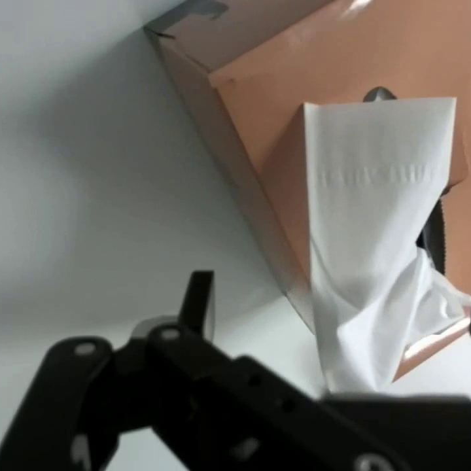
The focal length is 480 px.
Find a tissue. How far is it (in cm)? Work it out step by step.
Position in the image: (377, 195)
Opposite edges: (383, 99), (391, 381)
Size in pixels = √((391 − 383)² + (381 − 99)²) = 282 px
Real size ≈ 11.4 cm
Depth = focal length × real size ÷ size in pixels = 480 × 11.4 ÷ 282 = 19.4 cm
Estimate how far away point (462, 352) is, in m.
0.556
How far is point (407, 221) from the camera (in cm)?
18.0
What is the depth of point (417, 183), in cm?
17.9
